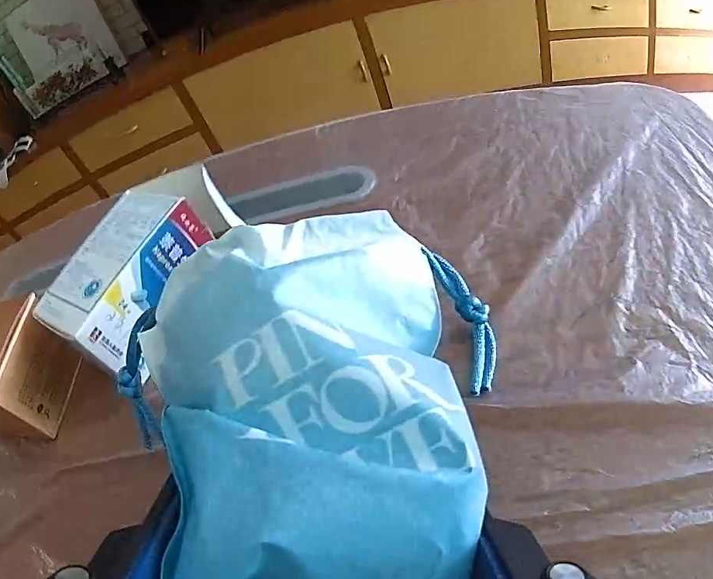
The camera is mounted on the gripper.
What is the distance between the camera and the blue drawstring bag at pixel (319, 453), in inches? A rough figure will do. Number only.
3
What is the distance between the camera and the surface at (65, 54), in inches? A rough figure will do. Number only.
60
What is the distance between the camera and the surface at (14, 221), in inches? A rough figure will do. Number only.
61
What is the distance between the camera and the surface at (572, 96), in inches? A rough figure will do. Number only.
10
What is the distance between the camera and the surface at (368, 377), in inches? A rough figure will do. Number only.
4
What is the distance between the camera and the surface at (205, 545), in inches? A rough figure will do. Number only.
3
